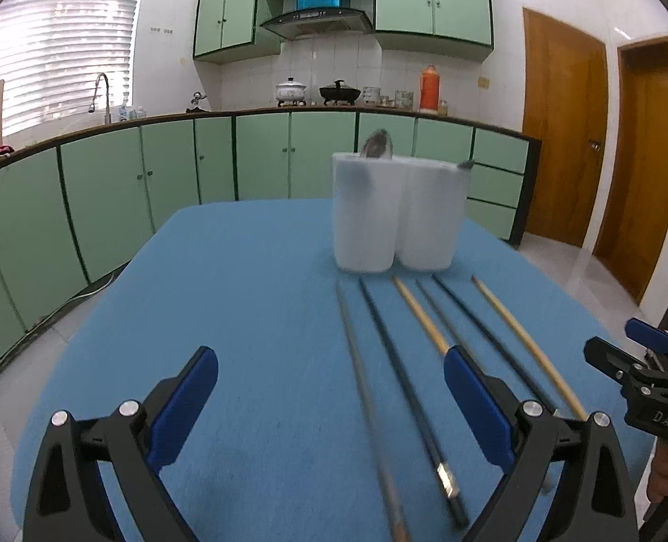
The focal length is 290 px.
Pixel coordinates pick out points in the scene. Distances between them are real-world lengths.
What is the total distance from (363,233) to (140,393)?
0.248m

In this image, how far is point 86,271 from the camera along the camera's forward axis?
0.980 metres

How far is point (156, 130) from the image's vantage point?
1191 millimetres

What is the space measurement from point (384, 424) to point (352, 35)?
8.439ft

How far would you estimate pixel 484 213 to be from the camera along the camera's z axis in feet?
5.409

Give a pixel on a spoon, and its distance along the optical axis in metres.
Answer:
[378,147], 0.300 metres

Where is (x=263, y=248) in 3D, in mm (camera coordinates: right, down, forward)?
(-88, -28, 353)

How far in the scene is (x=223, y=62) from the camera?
2037 millimetres

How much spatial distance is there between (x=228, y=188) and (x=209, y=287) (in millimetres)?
1972

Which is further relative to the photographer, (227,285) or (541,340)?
(227,285)

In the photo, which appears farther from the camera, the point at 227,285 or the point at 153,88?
the point at 153,88

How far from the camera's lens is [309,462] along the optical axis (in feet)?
0.421

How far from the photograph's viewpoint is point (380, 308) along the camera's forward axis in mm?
254

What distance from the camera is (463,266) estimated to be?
337 mm

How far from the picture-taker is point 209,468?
0.117 meters

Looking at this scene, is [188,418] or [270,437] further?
[270,437]

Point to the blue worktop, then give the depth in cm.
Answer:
(246,265), 31.4 cm

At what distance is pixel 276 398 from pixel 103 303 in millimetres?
224

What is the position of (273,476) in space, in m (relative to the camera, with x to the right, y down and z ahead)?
(-0.031, 0.107, 0.119)
